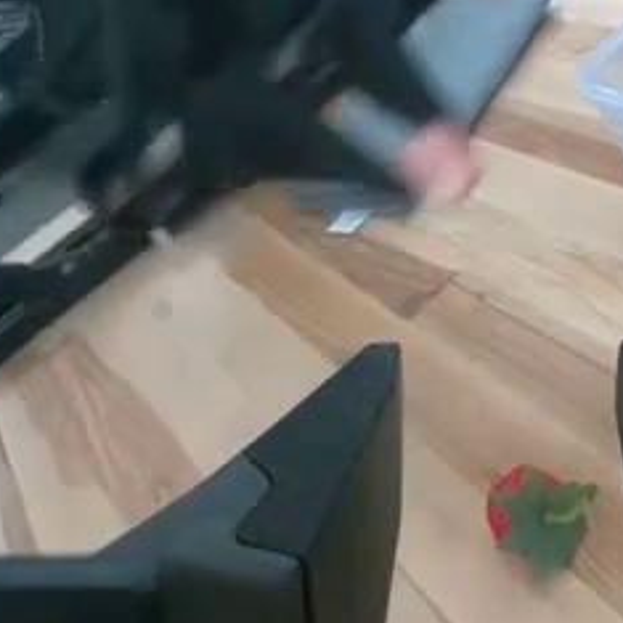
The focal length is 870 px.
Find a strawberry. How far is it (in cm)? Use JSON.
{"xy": [536, 502], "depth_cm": 31.7}
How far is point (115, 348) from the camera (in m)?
0.586
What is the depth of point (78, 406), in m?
0.554
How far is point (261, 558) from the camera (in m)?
0.057
